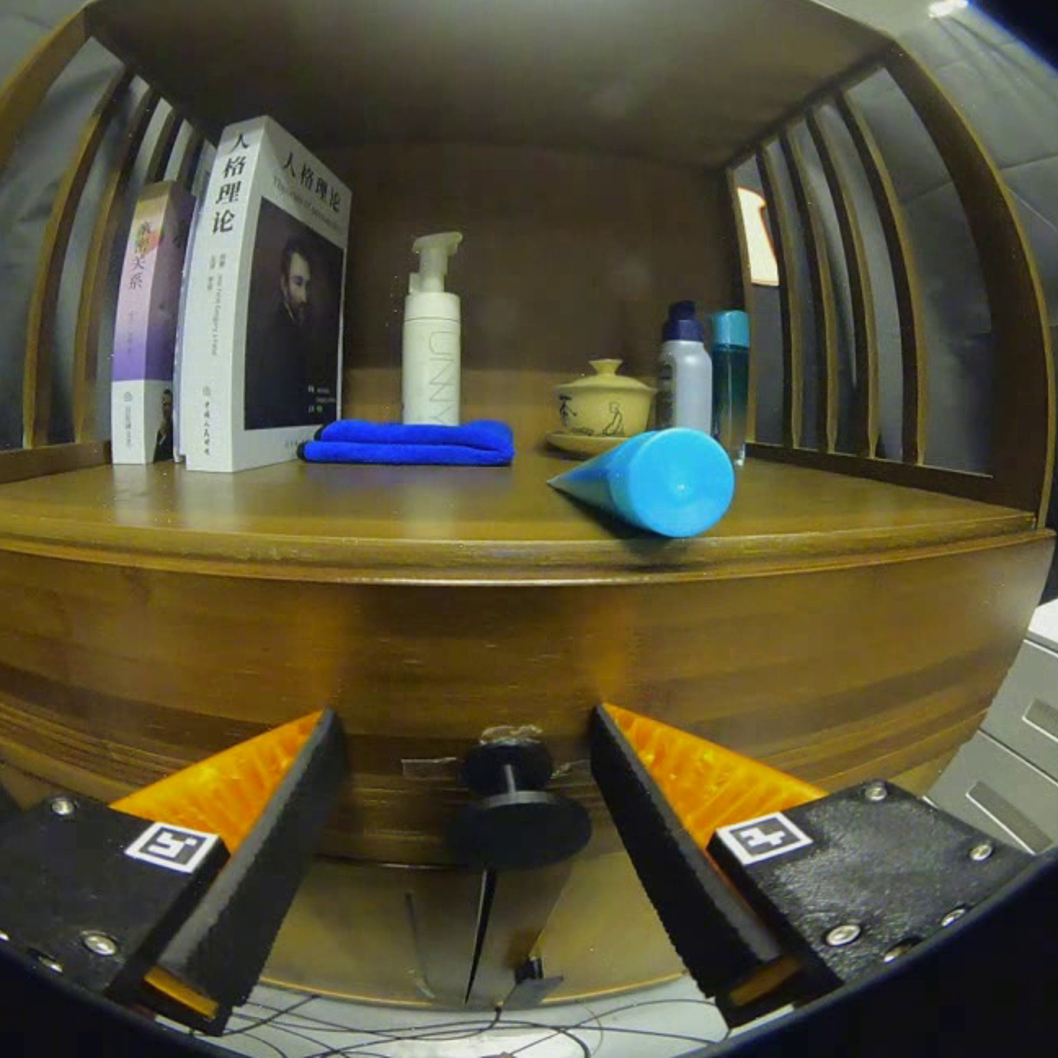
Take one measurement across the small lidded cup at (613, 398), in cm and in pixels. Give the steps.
Real size ≈ 6.9 cm
Edges: (557, 398), (650, 398)
Size in the image = 650 - 557 = 93 px
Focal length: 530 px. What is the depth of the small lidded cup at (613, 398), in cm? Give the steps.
Distance from the camera = focal length · real size / size in the image = 530 · 6.9 / 93 = 39.3 cm
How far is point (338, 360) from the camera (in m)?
0.43
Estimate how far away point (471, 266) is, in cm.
47.3
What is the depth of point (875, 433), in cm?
28.4
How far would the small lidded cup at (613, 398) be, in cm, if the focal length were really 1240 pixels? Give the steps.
Distance from the camera = focal length · real size / size in the image = 1240 · 6.9 / 93 = 92.0 cm
